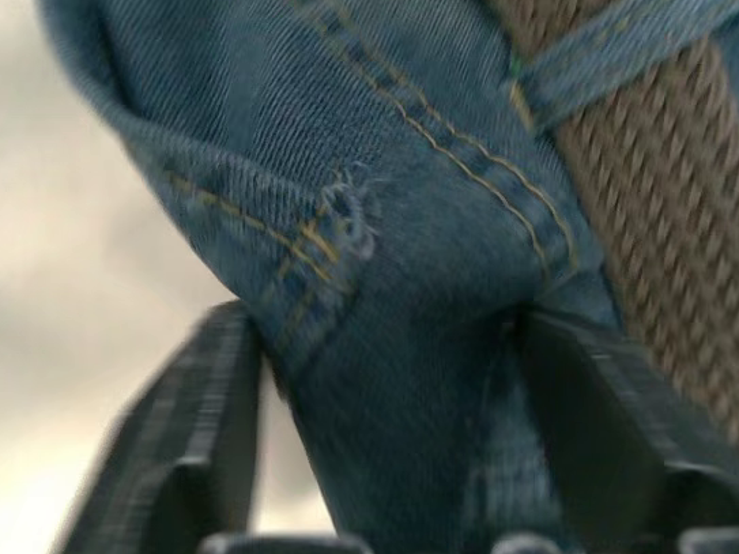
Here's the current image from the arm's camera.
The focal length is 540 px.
Tell me the distance from the viewpoint to point (x=479, y=285). Roughly is fine. Tell me briefly.
Answer: Roughly 3 inches from the viewpoint.
Point (x=423, y=76) is how far from the camera? Roughly is fine. Tell me briefly.
Answer: 4 inches from the camera.
Give the depth of point (x=702, y=143) relative to the camera. Roughly is fine. Tell me briefly.
Answer: Maybe 4 inches.
Kindly provide the distance between point (x=423, y=76) and point (x=686, y=227). Roughly is fine. Tell me briefly.
Answer: Close to 2 inches.
Depth estimate for point (x=614, y=146), please. Roughly is fine. Tell me briefly.
Answer: Point (x=614, y=146) sits about 4 inches away.
distance from camera to point (x=686, y=227)? Roughly is fine. Tell me briefly.
Answer: About 4 inches from the camera.
